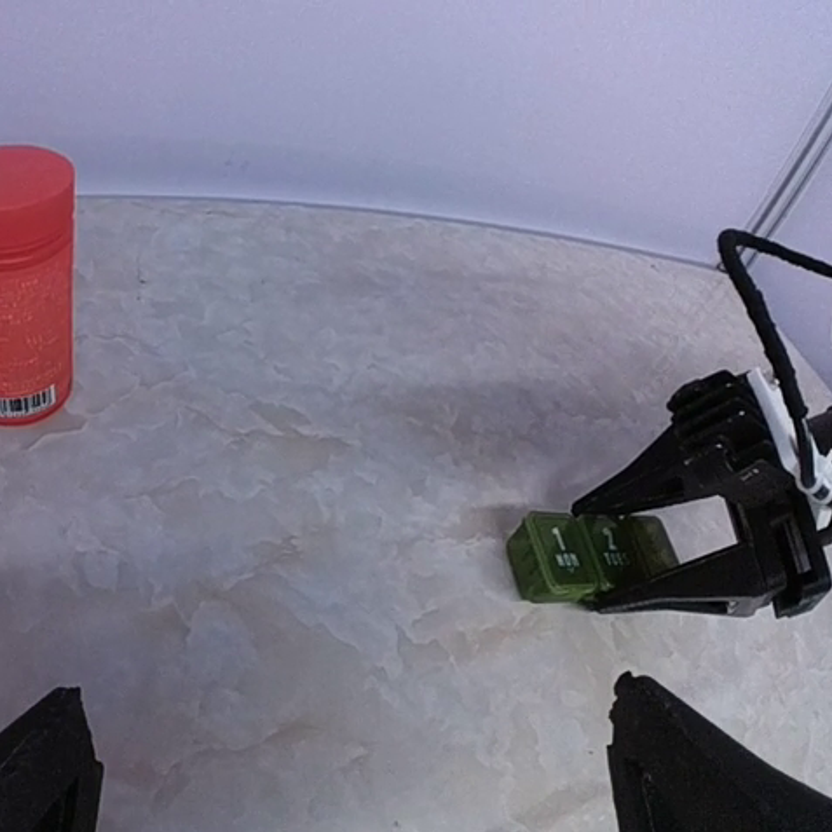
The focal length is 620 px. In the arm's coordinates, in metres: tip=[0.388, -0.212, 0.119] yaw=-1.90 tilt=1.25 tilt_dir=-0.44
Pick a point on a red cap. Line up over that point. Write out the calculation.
Red cap: at (2, 196)
Where the gripper would land: (250, 811)
Error right in the picture ≈ -0.115 m
Error up in the picture ≈ 0.145 m
Picture right, in the arm's axes = (cos(yaw), sin(yaw)) = (cos(-1.90), sin(-1.90)) = (-0.323, -0.946)
Picture up, in the arm's axes = (-sin(yaw), cos(yaw)) = (0.946, -0.323)
Move = error right × picture right + error up × picture up = -0.115 × (-0.323, -0.946) + 0.145 × (0.946, -0.323) = (0.174, 0.062) m
New position = tip + move = (0.388, -0.212) + (0.174, 0.062) = (0.562, -0.150) m
Length of the move = √(0.174² + 0.062²) = 0.185 m
Lined up to begin with (within 0.02 m)? 0.185 ≥ 0.02, so no
